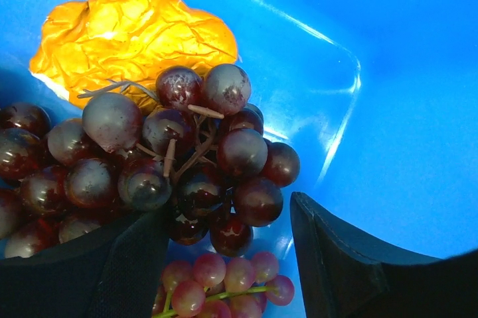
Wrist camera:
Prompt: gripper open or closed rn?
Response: open

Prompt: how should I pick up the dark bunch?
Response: grip gently, lift slowly by the stem area

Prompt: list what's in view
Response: dark grapes, pink grapes, crinkled yellow-orange item, blue bin, gripper fingers

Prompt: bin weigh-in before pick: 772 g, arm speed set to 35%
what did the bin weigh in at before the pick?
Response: The bin weighed in at 772 g.

